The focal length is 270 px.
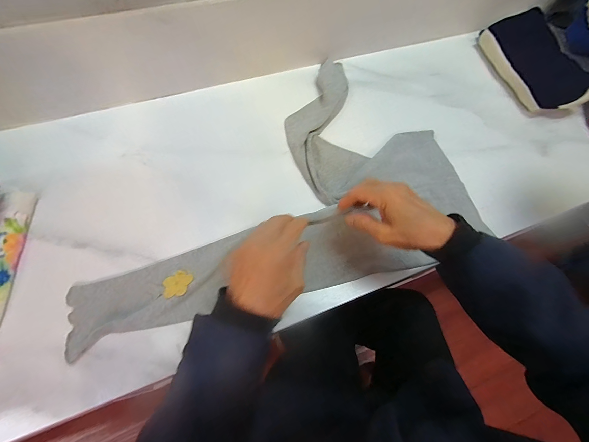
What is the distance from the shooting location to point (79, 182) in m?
0.43

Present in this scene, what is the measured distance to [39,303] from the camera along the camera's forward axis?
34.6cm

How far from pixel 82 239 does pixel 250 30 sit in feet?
1.65

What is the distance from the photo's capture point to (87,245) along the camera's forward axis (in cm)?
38.8

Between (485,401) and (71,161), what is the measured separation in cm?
90.8

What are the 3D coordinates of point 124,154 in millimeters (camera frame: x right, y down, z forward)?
(-291, -114, 457)

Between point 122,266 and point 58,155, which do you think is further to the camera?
point 58,155

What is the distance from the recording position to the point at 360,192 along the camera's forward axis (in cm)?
32.5

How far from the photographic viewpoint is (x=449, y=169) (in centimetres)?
46.9

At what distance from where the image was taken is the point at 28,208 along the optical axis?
39.1cm

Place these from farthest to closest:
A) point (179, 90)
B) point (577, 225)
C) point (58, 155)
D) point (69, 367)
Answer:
point (577, 225), point (179, 90), point (58, 155), point (69, 367)

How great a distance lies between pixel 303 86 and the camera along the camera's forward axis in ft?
1.81

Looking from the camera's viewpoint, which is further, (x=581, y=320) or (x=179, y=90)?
(x=179, y=90)

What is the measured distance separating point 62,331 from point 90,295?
0.05 meters

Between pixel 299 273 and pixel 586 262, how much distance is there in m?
1.44

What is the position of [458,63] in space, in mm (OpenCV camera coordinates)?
(372, -356, 603)

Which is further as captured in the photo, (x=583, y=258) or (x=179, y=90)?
(x=583, y=258)

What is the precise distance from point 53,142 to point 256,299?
454mm

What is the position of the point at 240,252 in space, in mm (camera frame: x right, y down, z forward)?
(-55, 32, 274)

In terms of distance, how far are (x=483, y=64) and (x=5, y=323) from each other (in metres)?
0.98

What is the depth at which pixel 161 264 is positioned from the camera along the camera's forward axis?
381 millimetres

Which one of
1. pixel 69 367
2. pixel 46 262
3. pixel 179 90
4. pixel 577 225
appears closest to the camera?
pixel 69 367

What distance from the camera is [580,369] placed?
0.774ft
